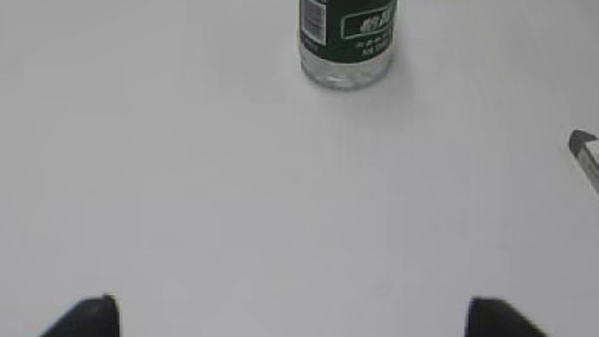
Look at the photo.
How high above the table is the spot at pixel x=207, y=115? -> 0 mm
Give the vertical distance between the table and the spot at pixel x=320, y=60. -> 21 mm
